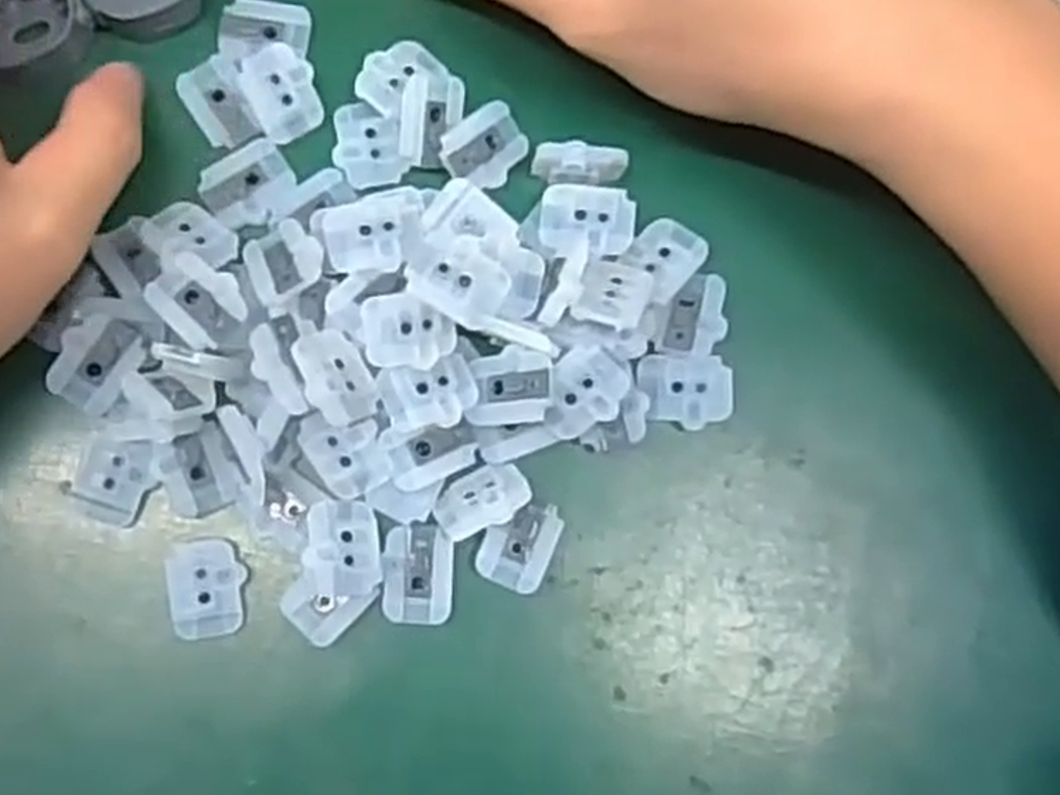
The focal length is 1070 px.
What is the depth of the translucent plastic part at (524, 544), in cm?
24.3
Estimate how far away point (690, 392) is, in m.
0.245
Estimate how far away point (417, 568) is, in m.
0.238
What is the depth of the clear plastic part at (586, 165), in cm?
25.2
